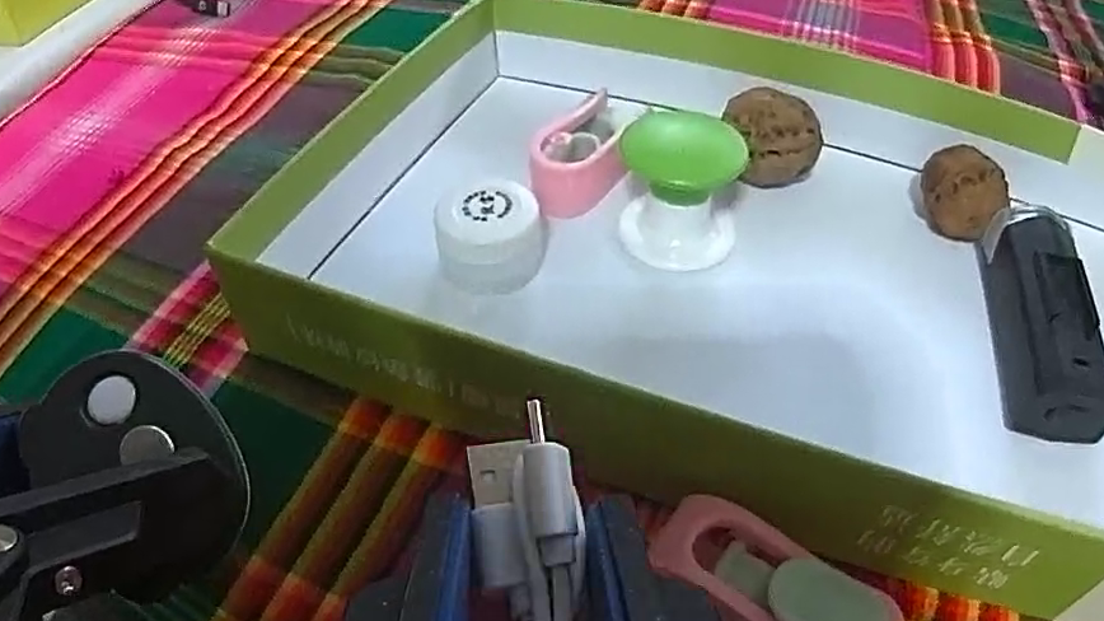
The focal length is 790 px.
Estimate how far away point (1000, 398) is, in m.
0.166
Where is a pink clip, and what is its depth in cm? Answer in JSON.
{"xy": [578, 166], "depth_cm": 20.9}
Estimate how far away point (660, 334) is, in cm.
19.0
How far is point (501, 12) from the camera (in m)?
0.255
